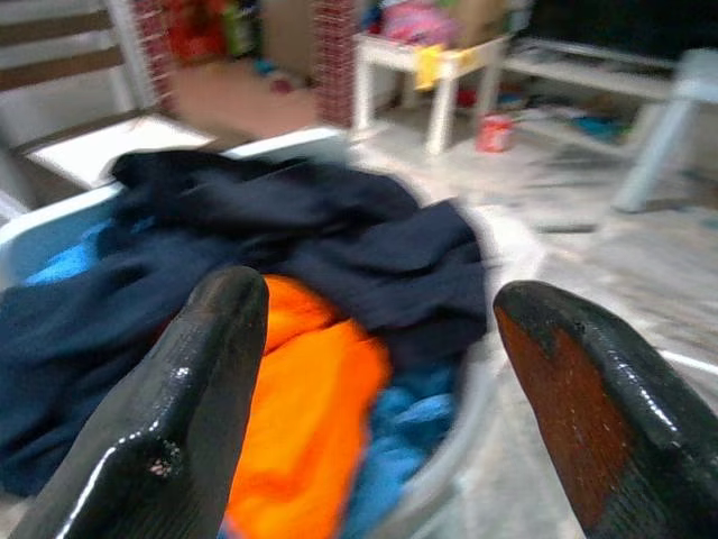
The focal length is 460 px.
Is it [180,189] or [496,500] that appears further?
[496,500]

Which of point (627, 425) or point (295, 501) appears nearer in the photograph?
point (627, 425)

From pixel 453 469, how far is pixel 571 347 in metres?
0.24

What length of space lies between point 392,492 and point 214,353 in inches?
9.09

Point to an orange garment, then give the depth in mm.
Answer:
(304, 417), 262 mm

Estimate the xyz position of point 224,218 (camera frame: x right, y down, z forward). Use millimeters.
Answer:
(-108, -42, 353)

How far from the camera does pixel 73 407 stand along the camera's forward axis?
27.0 cm

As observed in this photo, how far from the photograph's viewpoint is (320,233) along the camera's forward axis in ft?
1.36

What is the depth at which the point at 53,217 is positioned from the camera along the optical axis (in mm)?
402

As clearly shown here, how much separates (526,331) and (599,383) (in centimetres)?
2.5

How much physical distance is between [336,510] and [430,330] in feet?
0.54

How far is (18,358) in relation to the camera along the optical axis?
270 millimetres

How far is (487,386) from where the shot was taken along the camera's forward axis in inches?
13.14

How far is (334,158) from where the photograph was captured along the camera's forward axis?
554 millimetres

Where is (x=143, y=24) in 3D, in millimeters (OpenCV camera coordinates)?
(-581, -652, 1195)

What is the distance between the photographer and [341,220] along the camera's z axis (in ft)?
1.45

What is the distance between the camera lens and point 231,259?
0.34 metres

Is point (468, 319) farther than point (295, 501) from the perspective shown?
Yes
